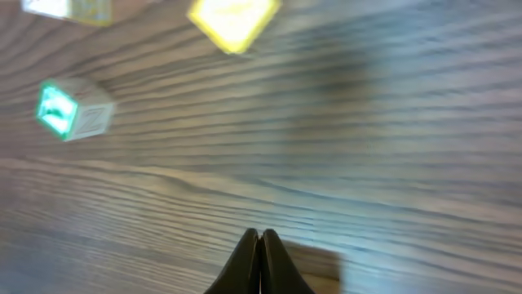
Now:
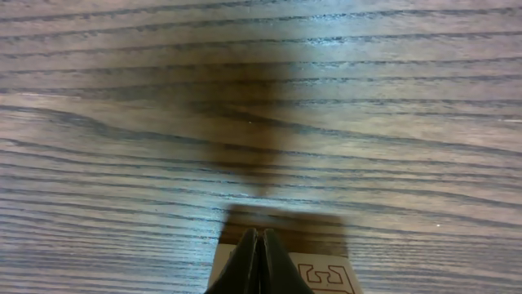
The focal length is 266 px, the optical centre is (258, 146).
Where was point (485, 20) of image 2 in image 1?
[421, 128]
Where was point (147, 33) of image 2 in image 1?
[211, 138]
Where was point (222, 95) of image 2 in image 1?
[252, 172]
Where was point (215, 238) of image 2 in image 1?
hidden
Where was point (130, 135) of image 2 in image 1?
[203, 191]
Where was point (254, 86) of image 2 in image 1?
[270, 167]
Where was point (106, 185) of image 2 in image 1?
[190, 218]
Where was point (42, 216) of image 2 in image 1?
[158, 232]
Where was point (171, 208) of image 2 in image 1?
[225, 235]
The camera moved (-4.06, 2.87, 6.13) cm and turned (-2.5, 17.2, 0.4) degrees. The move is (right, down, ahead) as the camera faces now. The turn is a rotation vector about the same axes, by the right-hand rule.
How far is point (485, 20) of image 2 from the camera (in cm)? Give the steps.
Match in image 1: (421, 128)
Lens distortion: small
With the camera's turn undone = (421, 128) rotated by (2.5, -17.2, -0.4) degrees = (326, 118)
Parallax in x = 326 - 485 = -159 px
Pixels from centre = 326 - 258 = 68 px
Depth = (focal length × move right - pixels from centre × move ahead) / parallax = (266 × (-4.06) - 68 × 6.13) / (-159) = (-1079.96 - 416.84) / (-159) = -1496.8 / (-159) = 9.4 cm
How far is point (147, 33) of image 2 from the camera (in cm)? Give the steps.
Match in image 1: (211, 138)
Lens distortion: small
With the camera's turn undone = (211, 138) rotated by (2.5, -17.2, -0.4) degrees = (121, 125)
Parallax in y = 125 - 33 = 92 px
Pixels from centre = 125 - 146 = -21 px
Depth = (focal length × move down - pixels from centre × move ahead) / parallax = (266 × 2.87 - (-21) × 6.13) / 92 = (763.42 - (-128.73)) / 92 = 892.15 / 92 = 9.7 cm
